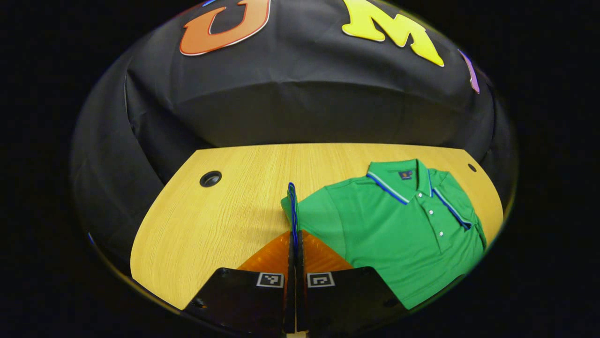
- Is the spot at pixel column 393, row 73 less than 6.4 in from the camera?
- No
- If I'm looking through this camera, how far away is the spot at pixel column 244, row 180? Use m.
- Around 0.274 m
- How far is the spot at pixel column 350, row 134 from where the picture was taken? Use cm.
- Around 35.8 cm
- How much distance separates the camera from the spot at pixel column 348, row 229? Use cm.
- Around 17.7 cm
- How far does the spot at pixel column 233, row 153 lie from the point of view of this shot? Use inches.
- Around 14.2 in
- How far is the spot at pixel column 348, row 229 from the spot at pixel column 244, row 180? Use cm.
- Around 20.6 cm
